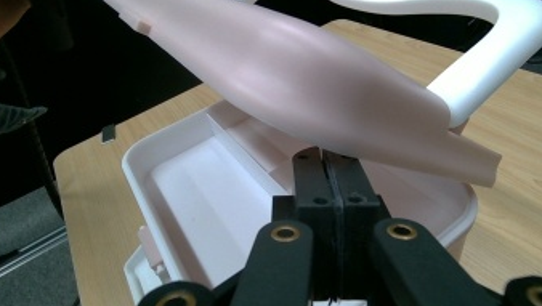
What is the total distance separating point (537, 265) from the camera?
269mm

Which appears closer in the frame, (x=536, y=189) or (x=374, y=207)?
(x=374, y=207)

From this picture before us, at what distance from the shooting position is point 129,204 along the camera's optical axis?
0.444 meters

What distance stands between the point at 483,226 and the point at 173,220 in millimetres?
268

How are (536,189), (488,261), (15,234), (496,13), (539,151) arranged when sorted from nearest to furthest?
(496,13), (488,261), (536,189), (539,151), (15,234)

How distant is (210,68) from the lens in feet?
0.349

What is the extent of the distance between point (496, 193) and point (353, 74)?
0.321 meters

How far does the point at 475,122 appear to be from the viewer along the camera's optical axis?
15.94 inches

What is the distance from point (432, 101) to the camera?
3.88 inches

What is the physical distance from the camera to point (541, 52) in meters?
1.535

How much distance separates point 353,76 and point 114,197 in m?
0.442

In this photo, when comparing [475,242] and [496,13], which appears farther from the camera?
[475,242]

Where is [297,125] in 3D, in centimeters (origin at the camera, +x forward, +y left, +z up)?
(8.8, -0.7, 0.7)

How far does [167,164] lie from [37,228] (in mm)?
1572

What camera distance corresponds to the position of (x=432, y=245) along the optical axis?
63 millimetres

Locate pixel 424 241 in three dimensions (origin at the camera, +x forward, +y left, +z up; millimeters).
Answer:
(65, -29, -17)

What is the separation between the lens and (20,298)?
4.235 feet

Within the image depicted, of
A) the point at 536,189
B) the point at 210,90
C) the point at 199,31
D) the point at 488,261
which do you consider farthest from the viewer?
the point at 210,90

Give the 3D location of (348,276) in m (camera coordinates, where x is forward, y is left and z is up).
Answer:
(0.077, -0.017, -0.028)

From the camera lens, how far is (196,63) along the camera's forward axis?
117 millimetres

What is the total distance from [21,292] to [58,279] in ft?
0.438

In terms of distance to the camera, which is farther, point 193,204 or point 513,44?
point 193,204

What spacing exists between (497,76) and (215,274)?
17.7 cm
